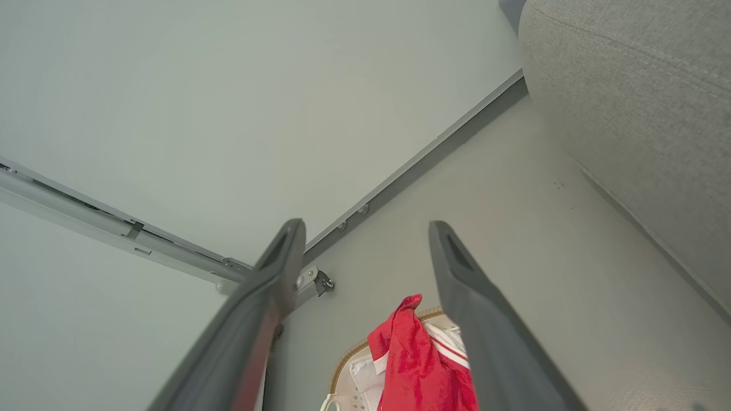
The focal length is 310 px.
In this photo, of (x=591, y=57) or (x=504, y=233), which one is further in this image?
(x=504, y=233)

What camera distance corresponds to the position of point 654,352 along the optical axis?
0.36 m

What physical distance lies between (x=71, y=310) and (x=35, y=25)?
0.52 meters

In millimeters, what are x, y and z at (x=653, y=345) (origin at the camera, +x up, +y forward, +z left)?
(-168, 367, -345)

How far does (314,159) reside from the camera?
738mm

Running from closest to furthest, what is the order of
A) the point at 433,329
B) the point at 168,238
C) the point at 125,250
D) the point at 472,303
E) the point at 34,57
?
the point at 472,303, the point at 433,329, the point at 34,57, the point at 125,250, the point at 168,238

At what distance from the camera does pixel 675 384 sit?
1.107ft

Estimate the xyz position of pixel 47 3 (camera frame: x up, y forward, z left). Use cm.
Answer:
(33.5, 46.1, 52.7)

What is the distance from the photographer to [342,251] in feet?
3.04

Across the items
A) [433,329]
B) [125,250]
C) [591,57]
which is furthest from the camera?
[125,250]

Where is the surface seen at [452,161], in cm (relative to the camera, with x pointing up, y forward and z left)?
(10.7, 77.0, -21.5)

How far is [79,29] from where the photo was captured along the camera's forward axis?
0.49 m

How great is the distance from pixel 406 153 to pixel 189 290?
25.06 inches

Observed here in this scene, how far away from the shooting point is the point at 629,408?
35.5cm

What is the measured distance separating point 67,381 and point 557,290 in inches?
32.57

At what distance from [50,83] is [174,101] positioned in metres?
0.22

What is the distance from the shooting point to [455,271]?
8.6cm

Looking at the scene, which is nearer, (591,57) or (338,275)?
(591,57)

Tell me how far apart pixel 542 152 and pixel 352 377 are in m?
0.54

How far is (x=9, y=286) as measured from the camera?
512mm

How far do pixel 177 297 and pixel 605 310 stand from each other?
0.83m

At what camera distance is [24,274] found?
538mm
